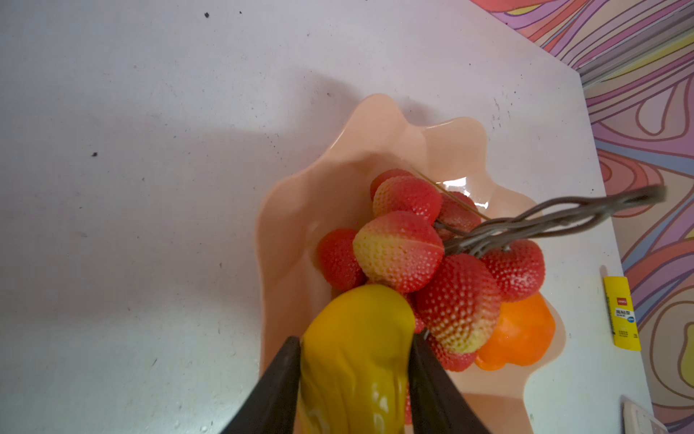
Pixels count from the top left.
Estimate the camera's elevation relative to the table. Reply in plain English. The camera is at 186 millimetres.
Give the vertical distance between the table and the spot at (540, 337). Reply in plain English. Its height is 81 millimetres.
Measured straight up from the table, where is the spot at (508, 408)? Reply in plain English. Its height is 49 millimetres.
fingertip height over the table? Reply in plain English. The tips are 93 millimetres up.
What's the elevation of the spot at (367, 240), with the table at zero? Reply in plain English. It's 85 millimetres up.
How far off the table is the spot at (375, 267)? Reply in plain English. It's 88 millimetres up.
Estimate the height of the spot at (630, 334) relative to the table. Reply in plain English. It's 21 millimetres up.
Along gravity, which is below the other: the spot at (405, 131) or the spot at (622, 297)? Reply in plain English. The spot at (622, 297) is lower.
